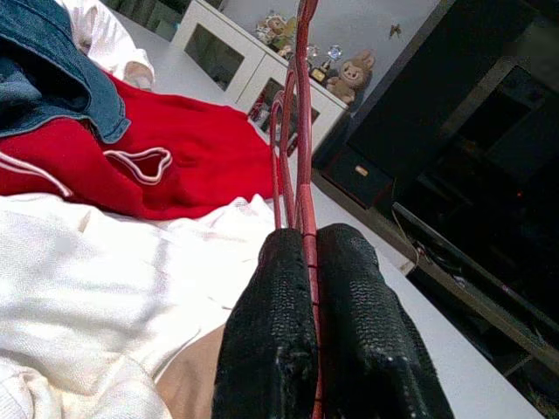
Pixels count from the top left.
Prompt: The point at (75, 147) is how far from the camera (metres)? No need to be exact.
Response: 0.23 m

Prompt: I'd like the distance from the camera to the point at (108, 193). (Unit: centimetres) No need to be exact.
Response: 25 cm

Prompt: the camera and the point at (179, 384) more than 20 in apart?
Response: No

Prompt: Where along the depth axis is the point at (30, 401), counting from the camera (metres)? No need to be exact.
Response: 0.15 m

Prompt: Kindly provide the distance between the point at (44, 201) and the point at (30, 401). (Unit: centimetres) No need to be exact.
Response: 12 cm

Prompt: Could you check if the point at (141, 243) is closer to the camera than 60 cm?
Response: Yes

